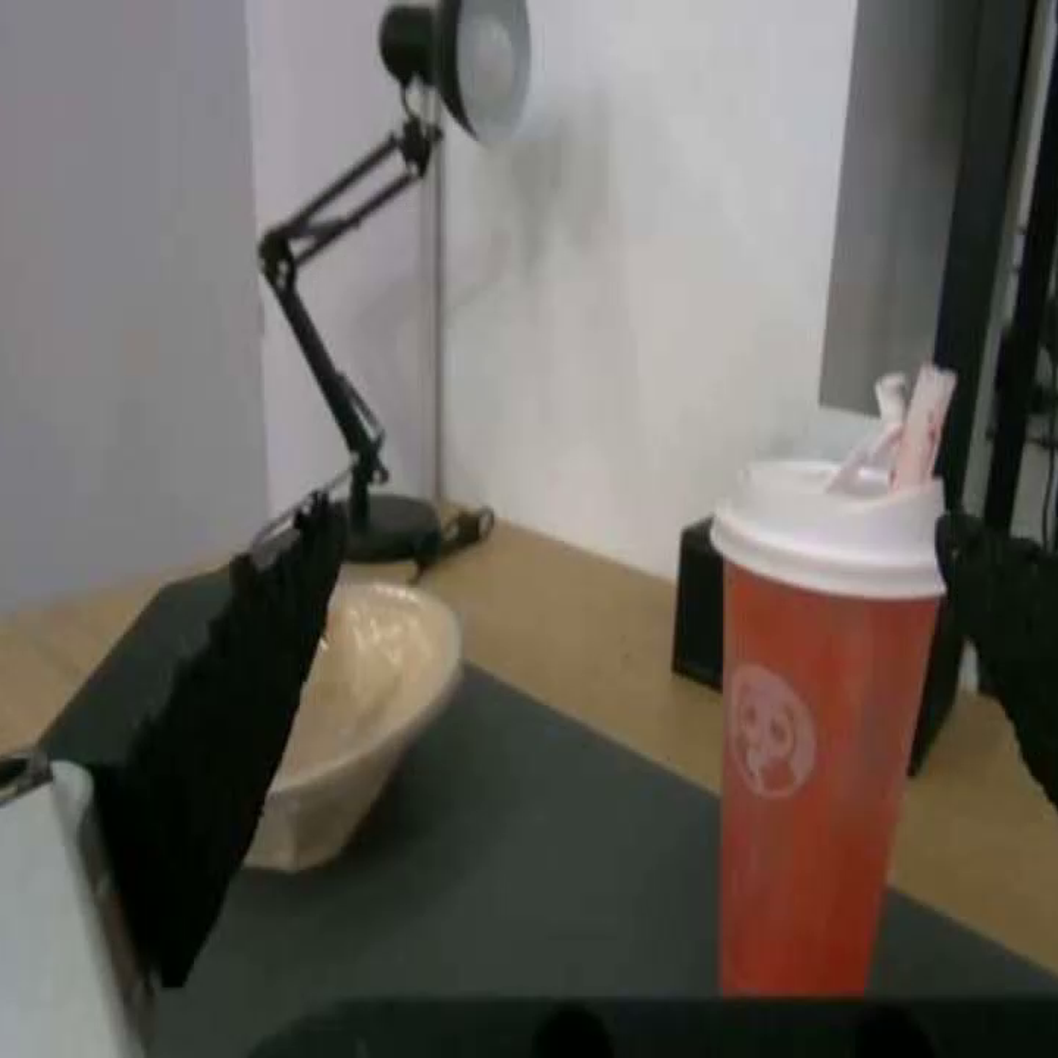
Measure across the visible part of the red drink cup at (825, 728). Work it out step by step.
Real size ≈ 6.7 cm
Opposite edges: (726, 728), (913, 728)
Size in the image = 913 - 726 = 187 px
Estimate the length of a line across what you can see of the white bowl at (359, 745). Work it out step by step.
Real size ≈ 16.7 cm
Opposite edges: (320, 863), (411, 590)
Size in the image = sqrt((411 - 320)^2 + (863 - 590)^2) = 288 px
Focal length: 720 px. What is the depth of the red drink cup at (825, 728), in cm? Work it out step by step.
Distance from the camera = focal length * real size / size in the image = 720 * 6.7 / 187 = 25.8 cm
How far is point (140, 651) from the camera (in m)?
0.08
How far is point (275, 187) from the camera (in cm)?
111.6
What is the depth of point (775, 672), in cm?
25.2
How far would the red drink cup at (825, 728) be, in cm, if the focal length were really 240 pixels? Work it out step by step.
Distance from the camera = focal length * real size / size in the image = 240 * 6.7 / 187 = 8.6 cm
